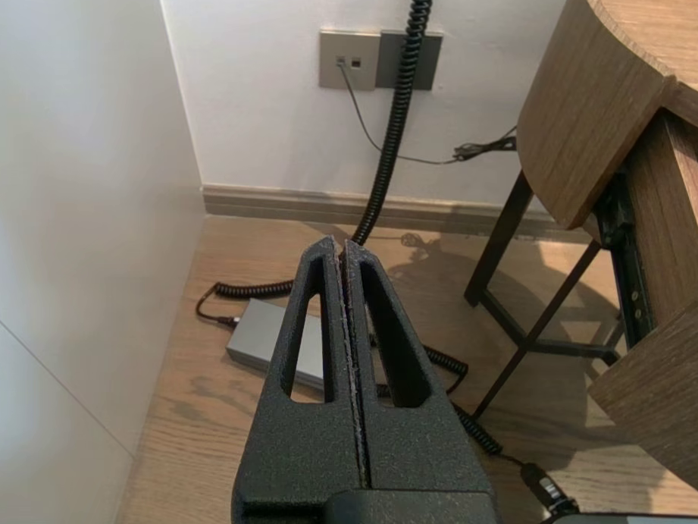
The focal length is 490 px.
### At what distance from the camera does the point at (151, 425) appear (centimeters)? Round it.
72 cm

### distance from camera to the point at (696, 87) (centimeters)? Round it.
33 cm

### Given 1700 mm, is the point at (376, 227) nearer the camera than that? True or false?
True

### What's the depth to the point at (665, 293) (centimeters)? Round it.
33 cm

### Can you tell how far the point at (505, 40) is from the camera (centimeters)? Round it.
69 cm

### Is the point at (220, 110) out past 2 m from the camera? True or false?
False

